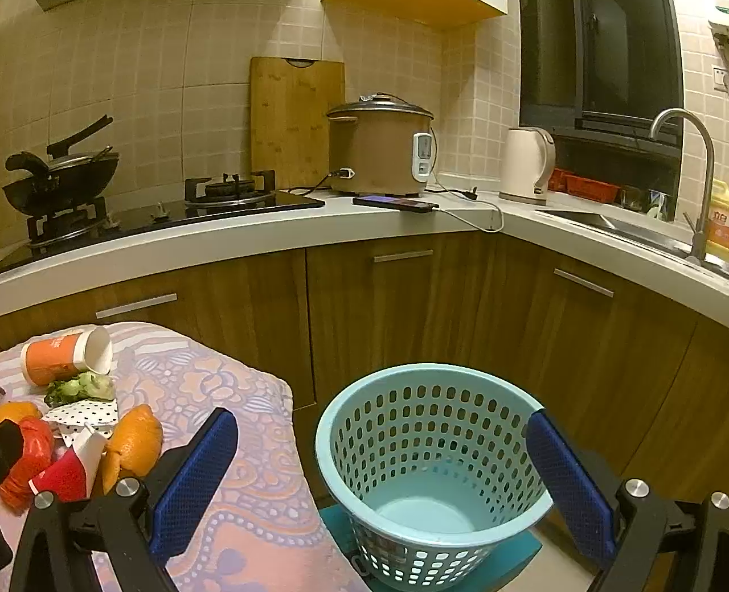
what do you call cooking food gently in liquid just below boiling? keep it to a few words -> simmering or poaching
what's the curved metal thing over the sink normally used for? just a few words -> running water for washing
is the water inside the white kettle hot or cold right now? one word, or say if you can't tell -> unknown
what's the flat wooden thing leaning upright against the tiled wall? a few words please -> a wooden cutting board
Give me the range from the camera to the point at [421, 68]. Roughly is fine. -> 114 cm.
